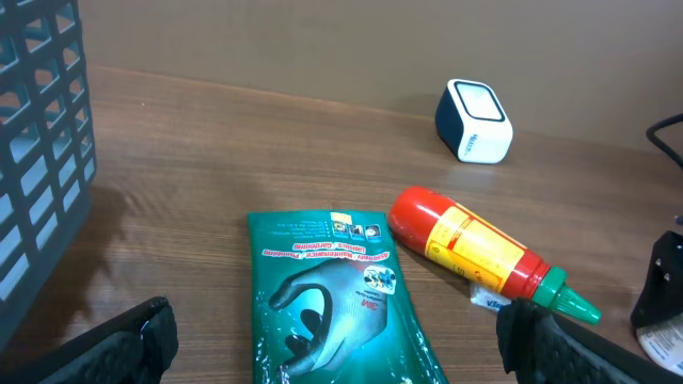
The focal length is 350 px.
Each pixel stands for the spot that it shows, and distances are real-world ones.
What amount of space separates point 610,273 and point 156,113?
0.60 metres

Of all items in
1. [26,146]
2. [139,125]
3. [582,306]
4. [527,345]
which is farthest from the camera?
[139,125]

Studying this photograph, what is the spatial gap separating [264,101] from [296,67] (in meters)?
0.08

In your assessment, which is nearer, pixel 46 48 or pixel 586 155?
pixel 46 48

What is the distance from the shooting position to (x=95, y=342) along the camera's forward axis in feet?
0.22

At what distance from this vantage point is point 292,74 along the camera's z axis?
0.58 metres

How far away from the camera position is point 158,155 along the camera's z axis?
1.294 feet

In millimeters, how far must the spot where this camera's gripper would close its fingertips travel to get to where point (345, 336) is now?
163

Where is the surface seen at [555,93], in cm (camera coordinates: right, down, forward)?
(39.7, -18.8, 64.4)

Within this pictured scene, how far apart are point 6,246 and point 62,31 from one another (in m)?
0.13

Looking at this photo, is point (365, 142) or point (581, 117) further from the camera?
point (581, 117)

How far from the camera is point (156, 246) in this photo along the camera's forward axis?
0.964 ft

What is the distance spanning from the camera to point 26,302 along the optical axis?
0.729 feet

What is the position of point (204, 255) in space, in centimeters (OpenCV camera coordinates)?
(-12.0, 5.3, 29.7)

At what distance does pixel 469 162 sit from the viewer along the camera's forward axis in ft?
1.76

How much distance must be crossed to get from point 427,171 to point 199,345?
0.36 metres

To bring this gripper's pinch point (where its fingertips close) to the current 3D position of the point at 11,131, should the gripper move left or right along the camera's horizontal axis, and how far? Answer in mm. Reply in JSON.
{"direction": "left", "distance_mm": 165}

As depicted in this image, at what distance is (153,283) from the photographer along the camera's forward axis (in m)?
0.27

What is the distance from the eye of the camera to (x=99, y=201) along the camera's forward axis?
0.32 meters

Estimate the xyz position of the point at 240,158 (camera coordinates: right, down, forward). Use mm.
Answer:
(-125, -43, 422)

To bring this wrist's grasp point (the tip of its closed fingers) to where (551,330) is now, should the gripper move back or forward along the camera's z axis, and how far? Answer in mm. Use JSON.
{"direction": "back", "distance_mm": 18}

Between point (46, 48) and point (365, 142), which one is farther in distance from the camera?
point (365, 142)

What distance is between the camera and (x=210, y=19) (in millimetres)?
517

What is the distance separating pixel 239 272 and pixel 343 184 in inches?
6.94

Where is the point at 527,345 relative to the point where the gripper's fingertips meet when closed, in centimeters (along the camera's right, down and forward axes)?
(4.7, 0.5, -0.9)

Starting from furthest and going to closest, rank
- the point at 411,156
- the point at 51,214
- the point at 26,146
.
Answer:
1. the point at 411,156
2. the point at 51,214
3. the point at 26,146

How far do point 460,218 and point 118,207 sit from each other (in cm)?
31.4
